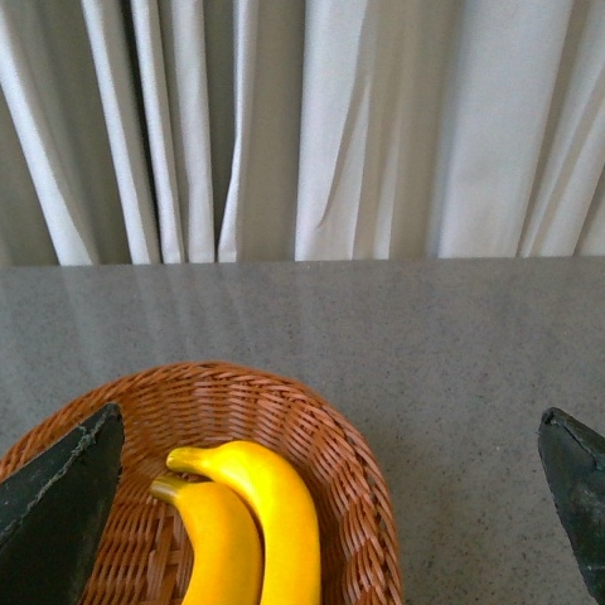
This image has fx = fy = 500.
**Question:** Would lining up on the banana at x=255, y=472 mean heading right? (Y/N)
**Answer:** N

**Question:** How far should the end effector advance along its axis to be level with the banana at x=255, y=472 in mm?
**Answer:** about 148 millimetres

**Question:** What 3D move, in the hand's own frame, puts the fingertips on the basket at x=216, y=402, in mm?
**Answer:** 64 millimetres left / 179 millimetres down / 213 millimetres forward

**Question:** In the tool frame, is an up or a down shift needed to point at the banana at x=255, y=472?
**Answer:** down

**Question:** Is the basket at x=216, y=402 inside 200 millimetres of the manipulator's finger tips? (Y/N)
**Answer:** N

